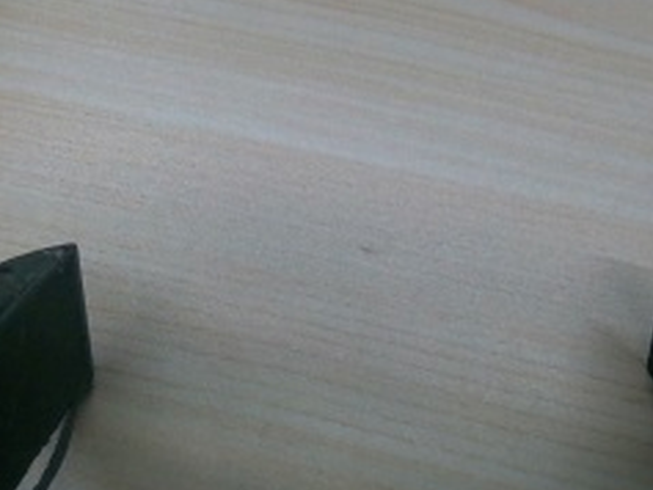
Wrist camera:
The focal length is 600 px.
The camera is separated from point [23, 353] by 67 millimeters.
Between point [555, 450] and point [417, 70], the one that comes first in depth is point [555, 450].
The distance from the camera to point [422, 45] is 130 millimeters.
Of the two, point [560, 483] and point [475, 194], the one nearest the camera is point [560, 483].
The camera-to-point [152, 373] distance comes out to 99 millimeters.
